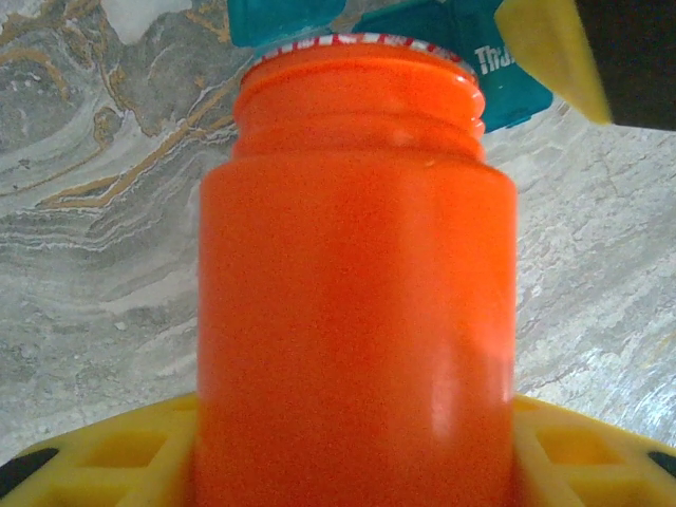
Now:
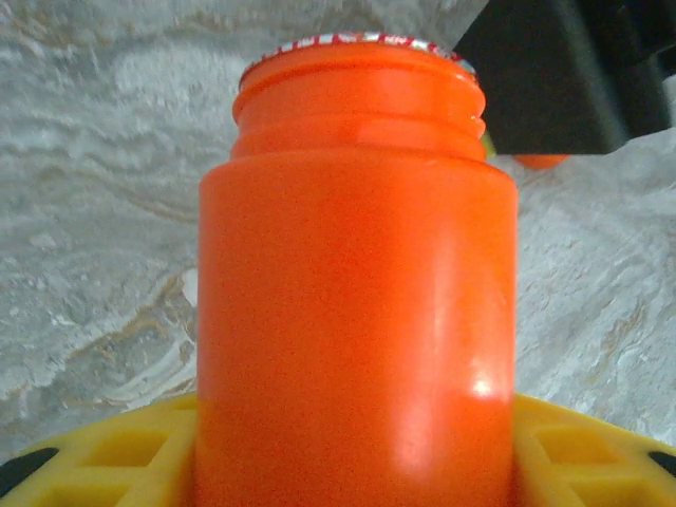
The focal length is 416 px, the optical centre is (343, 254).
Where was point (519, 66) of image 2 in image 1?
out of view
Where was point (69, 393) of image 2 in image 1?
out of view
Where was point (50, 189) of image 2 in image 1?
out of view
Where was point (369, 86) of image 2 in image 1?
moved
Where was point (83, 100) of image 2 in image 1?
out of view
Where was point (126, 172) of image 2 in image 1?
out of view
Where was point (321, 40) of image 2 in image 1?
moved
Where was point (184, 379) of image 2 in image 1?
[101, 176]
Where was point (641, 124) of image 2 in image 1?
moved
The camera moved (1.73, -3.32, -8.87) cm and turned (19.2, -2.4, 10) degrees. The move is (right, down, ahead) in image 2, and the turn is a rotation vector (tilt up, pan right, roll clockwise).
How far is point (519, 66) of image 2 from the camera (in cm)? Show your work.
Same point in image 1: out of view, so can't triangulate
Depth: about 11.8 cm
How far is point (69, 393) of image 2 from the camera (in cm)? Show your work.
Same point in image 1: out of view, so can't triangulate
Depth: about 18.9 cm
